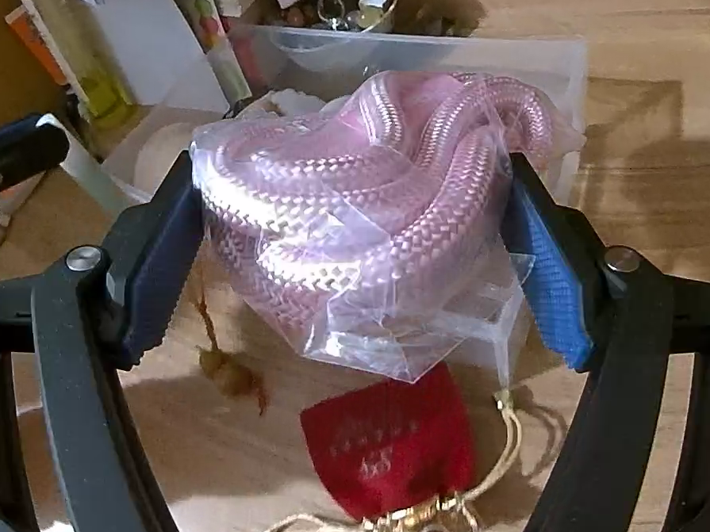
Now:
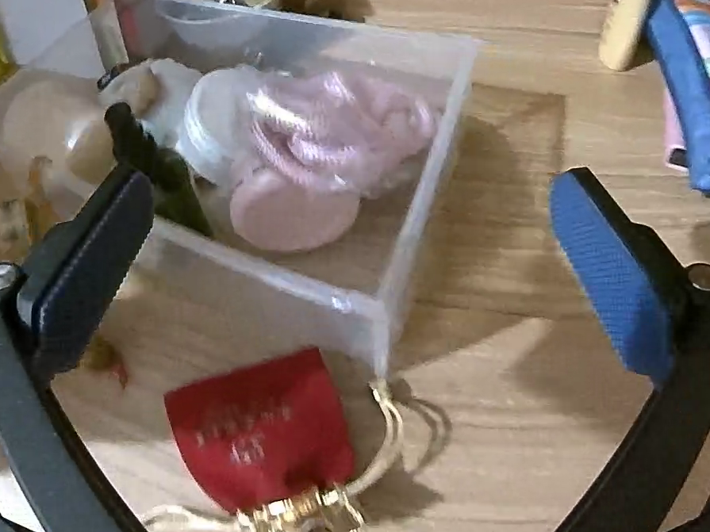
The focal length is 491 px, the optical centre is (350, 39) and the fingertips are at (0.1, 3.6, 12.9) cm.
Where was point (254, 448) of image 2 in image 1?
[382, 459]
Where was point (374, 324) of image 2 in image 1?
[495, 334]
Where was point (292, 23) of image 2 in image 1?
[400, 43]
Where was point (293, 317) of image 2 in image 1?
[422, 333]
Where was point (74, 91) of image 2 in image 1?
[201, 129]
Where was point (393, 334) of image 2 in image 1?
[516, 343]
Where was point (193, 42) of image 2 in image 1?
[310, 67]
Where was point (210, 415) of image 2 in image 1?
[342, 430]
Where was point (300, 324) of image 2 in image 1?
[428, 339]
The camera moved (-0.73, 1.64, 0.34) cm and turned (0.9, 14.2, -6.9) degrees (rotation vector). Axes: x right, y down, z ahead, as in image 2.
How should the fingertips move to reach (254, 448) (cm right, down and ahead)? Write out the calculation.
Match in image 1: (382, 459)
Lens distortion: too large to triangulate
Estimated depth ≈ 13.2 cm
Right of the camera ≈ -3.5 cm
Down from the camera ≈ 15.1 cm
From the fingertips = (right, down, depth) - fingertips = (-3.5, 15.1, 13.2) - (0.1, 3.6, 12.9) = (-3.6, 11.5, 0.3) cm
Between the fingers? no
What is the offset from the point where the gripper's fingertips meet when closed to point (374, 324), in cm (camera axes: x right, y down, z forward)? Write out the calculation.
Match in image 1: (495, 334)
Lens distortion: too large to triangulate
Estimated depth ≈ 14.3 cm
Right of the camera ≈ 0.8 cm
Down from the camera ≈ 9.5 cm
From the fingertips = (right, down, depth) - fingertips = (0.8, 9.5, 14.3) - (0.1, 3.6, 12.9) = (0.7, 5.9, 1.4) cm
Between the fingers? no
